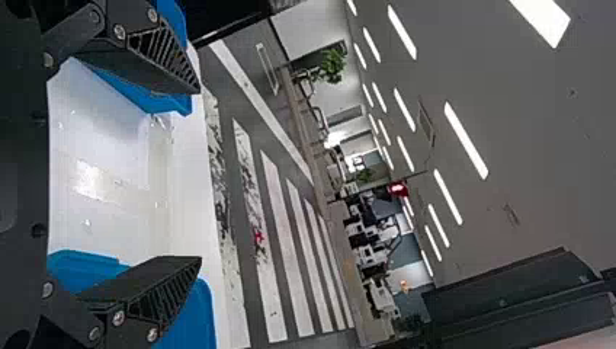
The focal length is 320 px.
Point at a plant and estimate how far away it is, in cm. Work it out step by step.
Pixel: (331, 66)
Edge pixels: (326, 80), (334, 49)
Size in the image = sqrt((334 - 326)^2 + (80 - 49)^2) = 32 px
Actual size: about 86.1 cm
Distance = focal length * actual size / size in the image = 320 * 86.1 / 32 = 861.0 cm
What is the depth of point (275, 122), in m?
5.637
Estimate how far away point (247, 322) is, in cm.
221.6
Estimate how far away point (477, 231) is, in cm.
551.0
